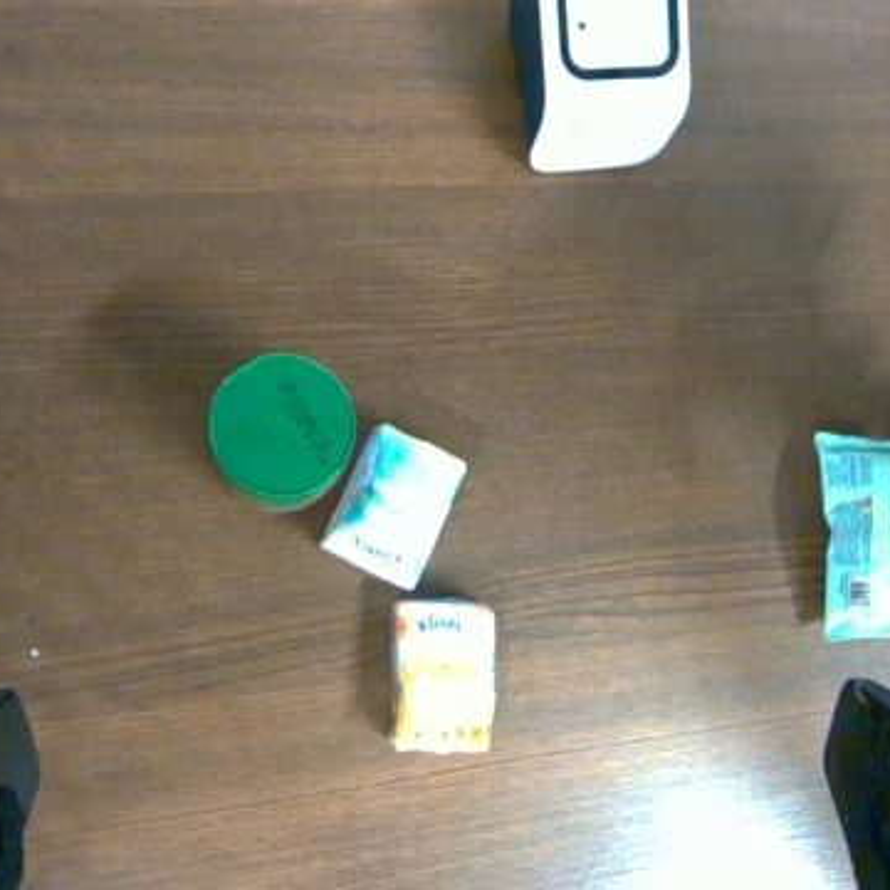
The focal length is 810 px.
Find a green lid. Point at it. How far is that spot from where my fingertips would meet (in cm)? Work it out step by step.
Where the fingertips would meet: pixel (428, 731), depth ≈ 9.5 cm
Green lid: pixel (283, 421), depth ≈ 36.3 cm
Ahead = object depth − fingertip depth = 36.3 − 9.5 = 26.8 cm
Right of the fingertips ≈ -6.8 cm
Down from the fingertips ≈ -4.5 cm
Straight-line distance = √(ahead² + right² + down²) = √(26.8² + (-6.8)² + (-4.5)²) = 28.0 cm
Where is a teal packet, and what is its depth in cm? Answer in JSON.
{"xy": [888, 597], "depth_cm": 46.5}
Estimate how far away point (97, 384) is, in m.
0.428
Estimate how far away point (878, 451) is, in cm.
47.5
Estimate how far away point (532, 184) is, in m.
0.500
